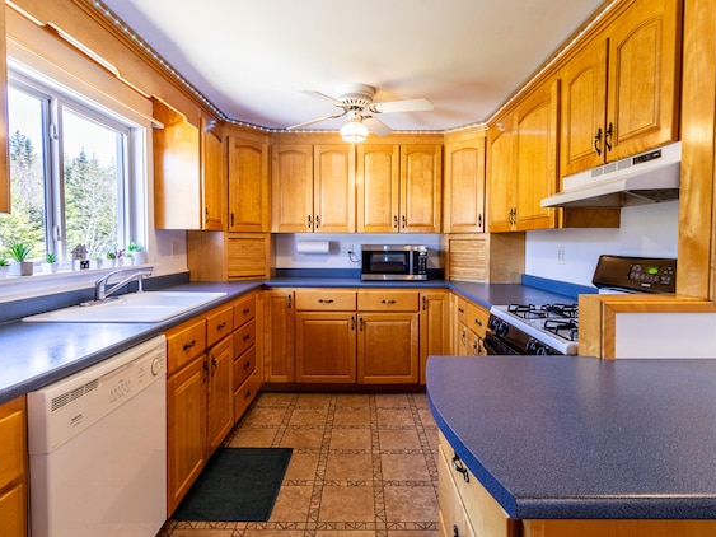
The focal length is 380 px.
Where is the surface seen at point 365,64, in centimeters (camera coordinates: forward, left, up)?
(219, -5, 117)

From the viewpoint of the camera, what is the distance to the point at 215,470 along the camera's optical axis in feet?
6.98

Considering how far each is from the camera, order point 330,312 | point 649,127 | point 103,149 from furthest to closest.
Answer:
point 330,312 → point 103,149 → point 649,127

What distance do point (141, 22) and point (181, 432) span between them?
1.92m

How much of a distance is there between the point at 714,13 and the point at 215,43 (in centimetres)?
204

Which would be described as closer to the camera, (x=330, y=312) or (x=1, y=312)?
(x=1, y=312)

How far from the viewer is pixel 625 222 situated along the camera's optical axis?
1.93 meters

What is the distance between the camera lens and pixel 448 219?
336 cm

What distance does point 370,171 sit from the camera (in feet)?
11.1

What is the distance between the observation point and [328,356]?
3.19 meters

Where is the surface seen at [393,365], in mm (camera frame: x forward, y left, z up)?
(3180, -302, -813)

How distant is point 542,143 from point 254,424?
8.49ft

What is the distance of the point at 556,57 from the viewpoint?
2.03 meters

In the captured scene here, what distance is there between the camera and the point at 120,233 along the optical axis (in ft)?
8.51

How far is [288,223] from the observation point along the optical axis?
11.4ft

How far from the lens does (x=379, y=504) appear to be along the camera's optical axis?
1829 mm

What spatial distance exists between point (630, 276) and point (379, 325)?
72.7 inches

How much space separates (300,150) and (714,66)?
2875mm

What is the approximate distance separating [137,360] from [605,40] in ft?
7.56

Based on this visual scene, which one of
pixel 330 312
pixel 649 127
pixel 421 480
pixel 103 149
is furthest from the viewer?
pixel 330 312

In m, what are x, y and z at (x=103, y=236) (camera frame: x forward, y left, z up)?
(2.40, 1.55, 0.20)

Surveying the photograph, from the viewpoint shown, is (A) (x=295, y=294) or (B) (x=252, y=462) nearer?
(B) (x=252, y=462)

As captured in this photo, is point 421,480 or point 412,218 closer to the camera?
point 421,480
